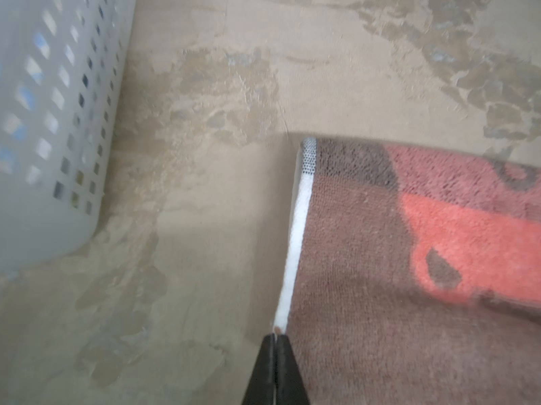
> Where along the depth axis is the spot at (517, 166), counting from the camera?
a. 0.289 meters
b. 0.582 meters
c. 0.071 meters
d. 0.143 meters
d. 0.143 meters
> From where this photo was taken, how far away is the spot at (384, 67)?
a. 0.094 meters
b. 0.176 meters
b. 0.176 meters
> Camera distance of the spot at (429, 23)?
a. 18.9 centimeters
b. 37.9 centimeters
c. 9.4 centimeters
a. 18.9 centimeters
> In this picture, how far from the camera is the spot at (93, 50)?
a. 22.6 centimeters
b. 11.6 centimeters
b. 11.6 centimeters
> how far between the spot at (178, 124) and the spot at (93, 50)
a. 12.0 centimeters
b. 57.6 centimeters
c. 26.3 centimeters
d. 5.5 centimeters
d. 5.5 centimeters
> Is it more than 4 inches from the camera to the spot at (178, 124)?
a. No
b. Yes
b. Yes
